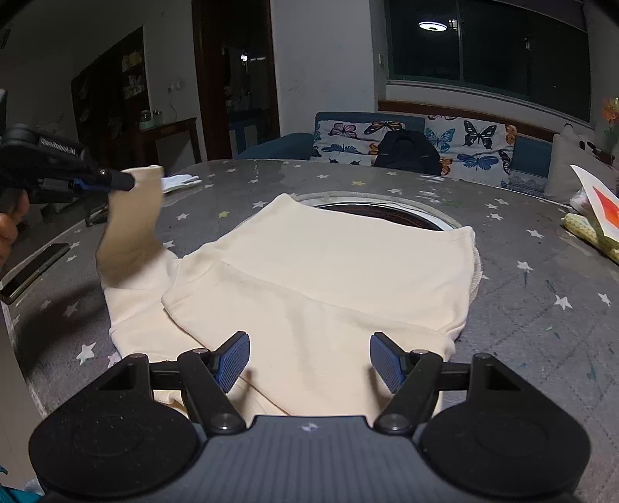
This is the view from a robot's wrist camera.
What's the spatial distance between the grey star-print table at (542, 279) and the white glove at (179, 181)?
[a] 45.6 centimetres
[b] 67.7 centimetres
[b] 67.7 centimetres

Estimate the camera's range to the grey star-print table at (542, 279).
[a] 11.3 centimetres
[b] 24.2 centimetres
[b] 24.2 centimetres

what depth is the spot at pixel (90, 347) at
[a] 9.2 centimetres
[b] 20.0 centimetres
[b] 20.0 centimetres

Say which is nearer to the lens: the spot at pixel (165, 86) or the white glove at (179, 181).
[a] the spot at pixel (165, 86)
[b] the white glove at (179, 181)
[b] the white glove at (179, 181)

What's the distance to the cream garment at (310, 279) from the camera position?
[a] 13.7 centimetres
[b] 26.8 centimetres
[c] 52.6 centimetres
[b] 26.8 centimetres

